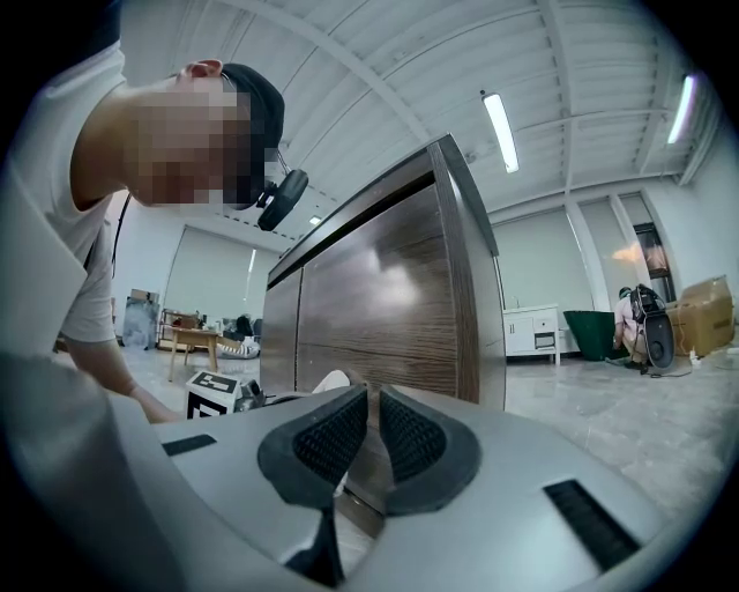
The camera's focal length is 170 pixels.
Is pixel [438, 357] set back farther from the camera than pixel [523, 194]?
Nope

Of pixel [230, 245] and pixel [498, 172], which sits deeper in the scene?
Pixel [230, 245], I'd say.

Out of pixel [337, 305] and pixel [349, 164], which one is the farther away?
Pixel [349, 164] is the farther one.

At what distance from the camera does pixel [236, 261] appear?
Maybe 3.55 metres.

